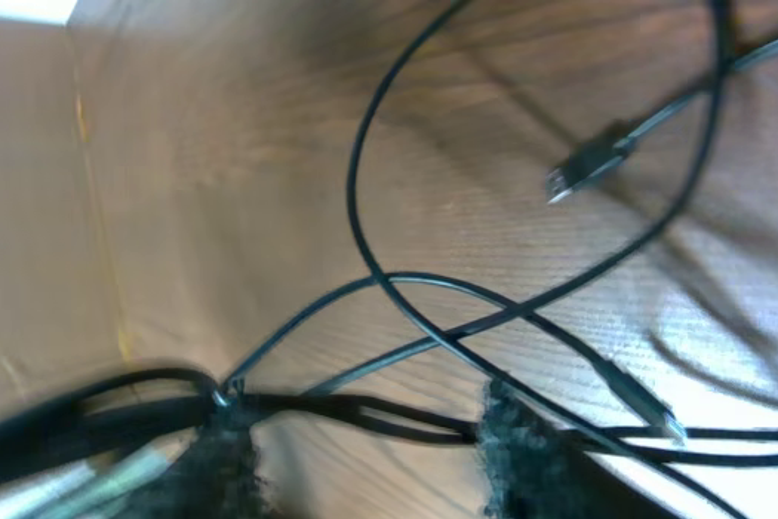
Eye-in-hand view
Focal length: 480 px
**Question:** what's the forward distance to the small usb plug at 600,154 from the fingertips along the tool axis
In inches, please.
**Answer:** Around 5.5 in to go.

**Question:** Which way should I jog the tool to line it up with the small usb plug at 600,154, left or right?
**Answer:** My answer: right.

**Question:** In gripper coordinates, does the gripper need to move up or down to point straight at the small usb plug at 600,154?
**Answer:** It's up in the gripper's frame.

